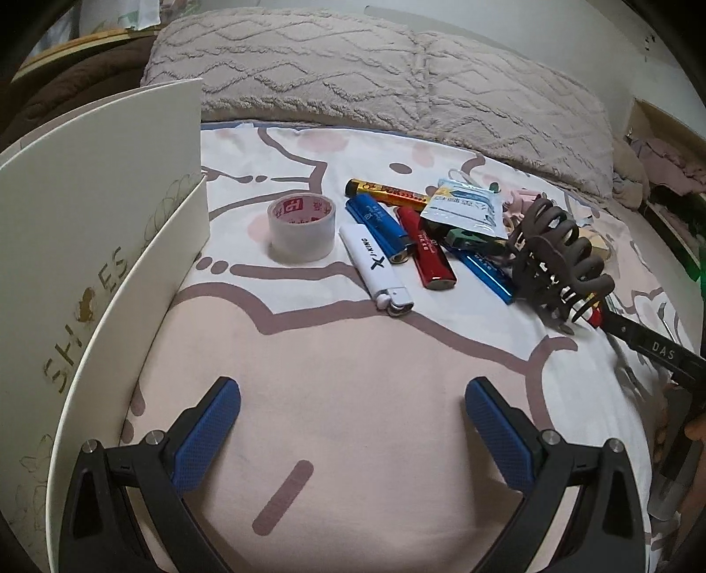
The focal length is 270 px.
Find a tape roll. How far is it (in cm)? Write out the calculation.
Location: (300, 245)
Edges: (269, 227), (335, 227)
Span in the image = 335 − 269 = 66 px
Actual span ≈ 4.0 cm
Distance = focal length × actual span ÷ span in the image = 270 × 4.0 ÷ 66 = 16.4 cm
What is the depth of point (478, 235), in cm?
17.6
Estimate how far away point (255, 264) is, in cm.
16.1
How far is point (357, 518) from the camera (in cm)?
7.7
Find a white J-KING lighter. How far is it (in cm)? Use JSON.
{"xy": [391, 297], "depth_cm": 14.3}
